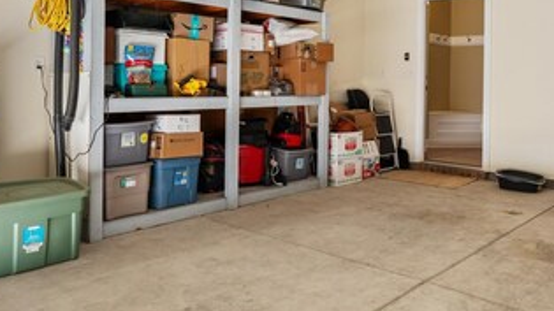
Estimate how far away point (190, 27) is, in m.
4.307
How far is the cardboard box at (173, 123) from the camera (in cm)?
400.8
